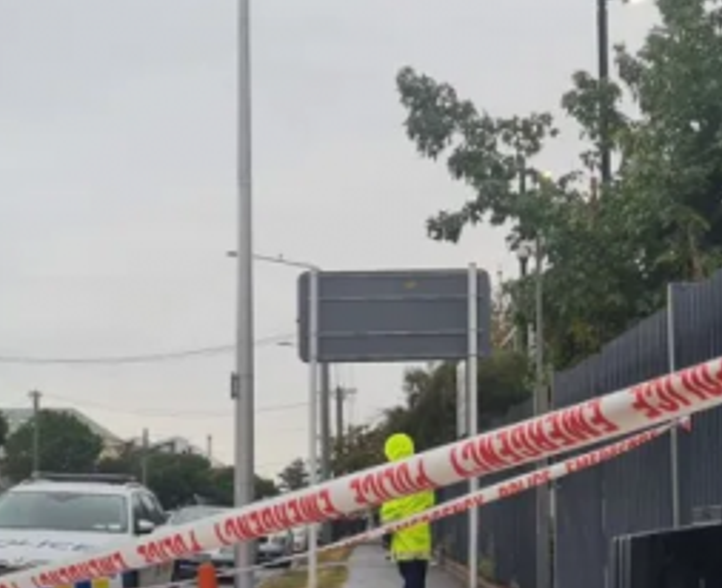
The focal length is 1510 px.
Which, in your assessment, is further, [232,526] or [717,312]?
[717,312]

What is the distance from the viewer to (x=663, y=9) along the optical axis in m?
20.0

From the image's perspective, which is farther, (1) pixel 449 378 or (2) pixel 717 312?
(1) pixel 449 378

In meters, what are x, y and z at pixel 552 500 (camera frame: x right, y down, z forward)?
(1.92, 2.07, 14.97)

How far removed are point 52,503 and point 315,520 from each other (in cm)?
1242

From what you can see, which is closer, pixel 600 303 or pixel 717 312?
pixel 717 312

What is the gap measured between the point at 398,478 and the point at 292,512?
54 cm

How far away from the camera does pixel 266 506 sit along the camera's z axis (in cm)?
555

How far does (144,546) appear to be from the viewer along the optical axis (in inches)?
228

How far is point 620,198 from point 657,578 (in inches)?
517

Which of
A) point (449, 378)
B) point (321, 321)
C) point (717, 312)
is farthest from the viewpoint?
point (449, 378)

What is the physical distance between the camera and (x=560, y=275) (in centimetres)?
1947

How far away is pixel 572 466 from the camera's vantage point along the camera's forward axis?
26.2 feet

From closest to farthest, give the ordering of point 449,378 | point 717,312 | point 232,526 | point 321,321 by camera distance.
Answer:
point 232,526 < point 717,312 < point 321,321 < point 449,378

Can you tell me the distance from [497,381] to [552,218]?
25607 millimetres

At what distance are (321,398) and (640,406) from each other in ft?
110

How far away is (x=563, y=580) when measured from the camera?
14178mm

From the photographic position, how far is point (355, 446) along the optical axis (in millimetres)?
68748

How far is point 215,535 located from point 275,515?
23cm

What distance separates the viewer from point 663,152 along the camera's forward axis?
62.8 feet

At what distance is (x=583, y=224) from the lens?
19455 millimetres

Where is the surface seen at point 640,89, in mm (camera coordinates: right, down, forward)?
(3873, -2799, 21216)

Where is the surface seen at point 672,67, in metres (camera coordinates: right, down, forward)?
(3.86, -2.79, 19.01)
